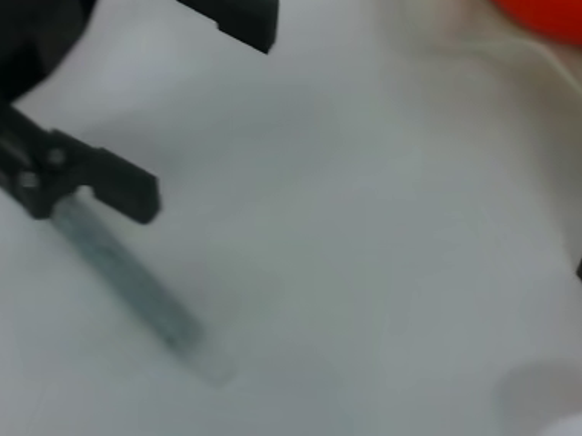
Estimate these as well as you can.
Prompt: Does the camera see the surface at (369, 245) at a greater distance than the surface at (104, 169)?
A: No
B: Yes
Response: B

Prompt: Estimate the distance from the camera to the surface at (562, 6).
A: 362 millimeters
B: 621 millimeters
Response: A

Prompt: Measure how much further back the surface at (13, 228) is relative to the surface at (23, 29).
A: 439 millimeters
B: 117 millimeters
C: 283 millimeters
D: 182 millimeters
Response: B

Prompt: Camera-to-surface at (322, 147) range?
A: 225 millimeters
B: 375 millimeters
C: 81 millimeters
D: 135 millimeters
Response: B

Prompt: depth of the surface at (431, 198)
A: 509 millimeters
B: 724 millimeters
C: 359 millimeters
D: 252 millimeters
Response: C

